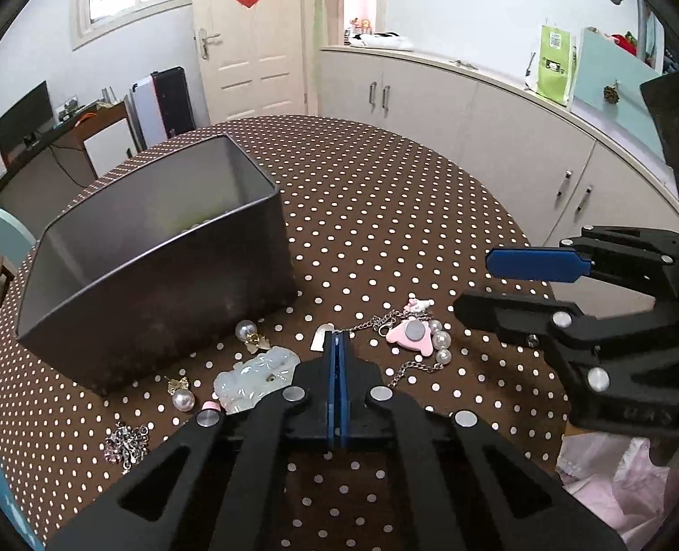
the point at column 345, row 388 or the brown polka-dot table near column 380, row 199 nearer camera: the point at column 345, row 388
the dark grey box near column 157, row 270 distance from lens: 3.3 inches
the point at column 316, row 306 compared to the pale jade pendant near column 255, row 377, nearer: the pale jade pendant near column 255, row 377
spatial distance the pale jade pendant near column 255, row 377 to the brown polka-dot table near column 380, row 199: 6.3 inches
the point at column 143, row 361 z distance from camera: 4.2 inches
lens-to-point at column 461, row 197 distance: 8.6 inches
